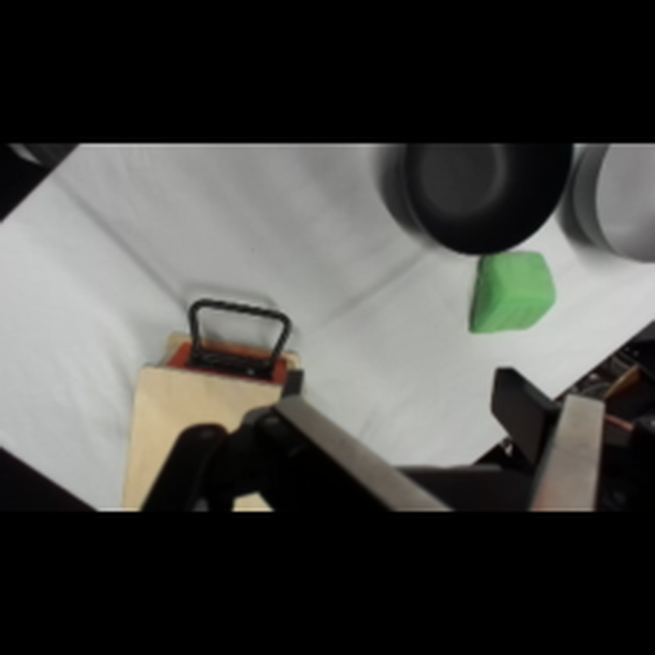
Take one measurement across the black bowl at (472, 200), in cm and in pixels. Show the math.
Real size ≈ 15.5 cm
Opposite edges: (407, 198), (559, 198)
Apparent size = 559 - 407 = 152 px
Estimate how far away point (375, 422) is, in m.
0.488
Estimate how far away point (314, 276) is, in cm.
41.8
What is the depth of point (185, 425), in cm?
35.4
